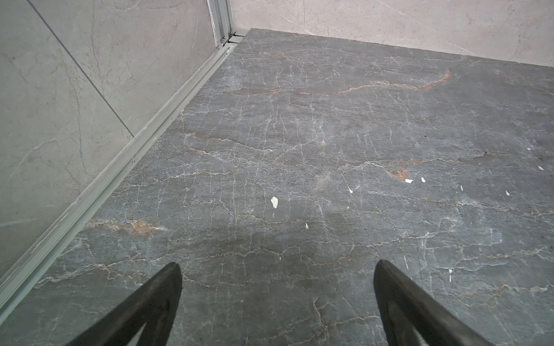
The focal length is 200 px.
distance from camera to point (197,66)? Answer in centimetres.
The depth at point (197,66) is 38.1 cm.

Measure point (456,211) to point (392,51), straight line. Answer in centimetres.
Measured point to point, point (456,211) and point (392,51) are 27.0 cm apart.

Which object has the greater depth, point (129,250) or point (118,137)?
As for point (129,250) and point (118,137), the farther away is point (118,137).

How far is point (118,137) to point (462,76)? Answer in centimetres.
Point (118,137) and point (462,76) sit about 49.6 cm from each other.

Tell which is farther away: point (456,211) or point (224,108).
Between point (456,211) and point (224,108), the more distant from the lens is point (224,108).

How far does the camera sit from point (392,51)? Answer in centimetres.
Looking through the camera, point (392,51) is about 32.0 cm away.

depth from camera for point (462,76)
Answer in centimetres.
The estimated depth of point (462,76) from the camera is 28.1 cm.

